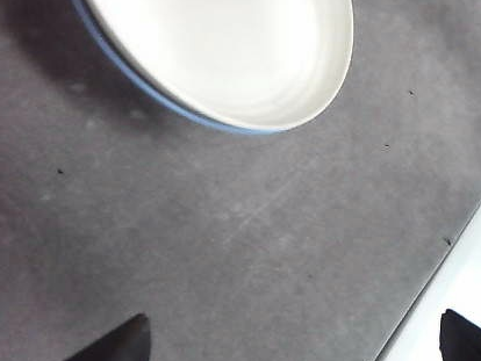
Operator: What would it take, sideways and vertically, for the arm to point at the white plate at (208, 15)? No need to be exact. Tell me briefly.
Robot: Adjust 60mm to the left and 63mm up.
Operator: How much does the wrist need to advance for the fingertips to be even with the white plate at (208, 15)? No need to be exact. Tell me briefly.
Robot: I'd say 270mm.
